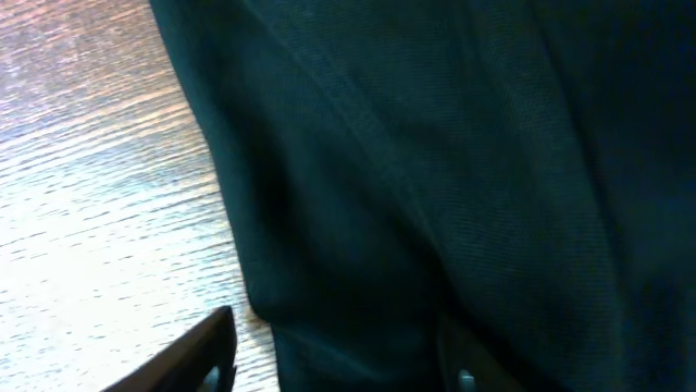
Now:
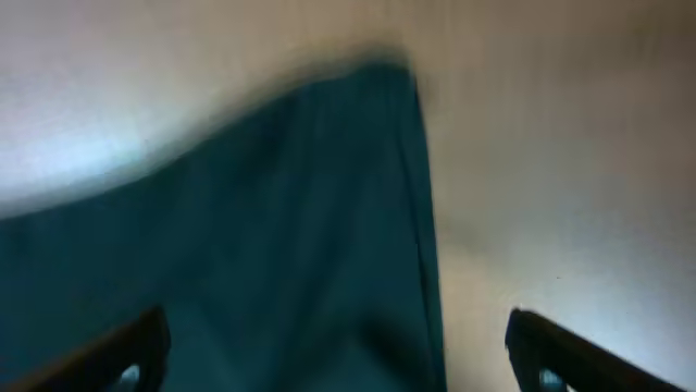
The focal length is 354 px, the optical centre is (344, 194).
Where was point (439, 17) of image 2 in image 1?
out of view
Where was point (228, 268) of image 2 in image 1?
out of view
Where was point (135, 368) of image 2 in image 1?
on the gripper
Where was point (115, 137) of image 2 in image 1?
out of view
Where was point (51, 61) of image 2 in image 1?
out of view
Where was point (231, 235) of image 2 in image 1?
out of view
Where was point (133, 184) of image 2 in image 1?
out of view
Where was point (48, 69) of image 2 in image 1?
out of view
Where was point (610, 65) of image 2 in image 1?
out of view
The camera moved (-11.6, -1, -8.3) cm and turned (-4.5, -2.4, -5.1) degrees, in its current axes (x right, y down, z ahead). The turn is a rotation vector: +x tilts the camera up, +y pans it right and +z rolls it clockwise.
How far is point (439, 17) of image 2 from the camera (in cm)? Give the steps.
Same point in image 1: out of view, so can't triangulate
Depth by eye ≈ 18.4 cm
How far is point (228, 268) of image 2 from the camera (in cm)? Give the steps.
Same point in image 1: out of view, so can't triangulate
Depth by eye ≈ 20.7 cm
